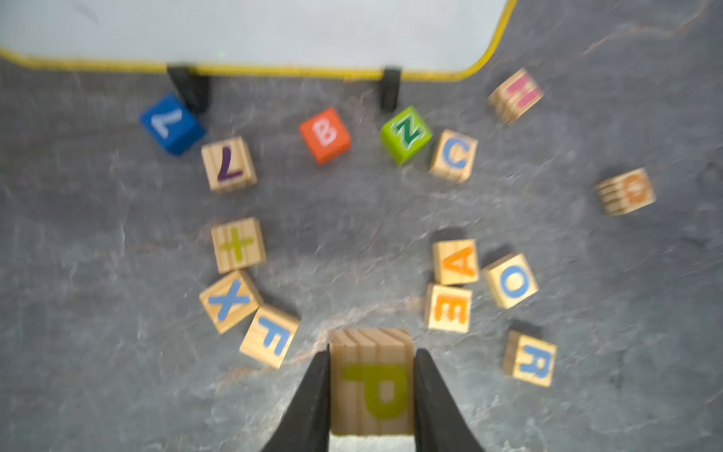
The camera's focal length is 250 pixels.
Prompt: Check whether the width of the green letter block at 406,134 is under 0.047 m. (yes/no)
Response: yes

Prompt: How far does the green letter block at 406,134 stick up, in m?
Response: 0.019 m

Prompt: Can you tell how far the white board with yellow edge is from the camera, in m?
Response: 0.181 m

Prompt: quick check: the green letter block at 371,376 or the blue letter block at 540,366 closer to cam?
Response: the green letter block

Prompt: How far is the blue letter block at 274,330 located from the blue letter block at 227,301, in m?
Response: 0.037 m

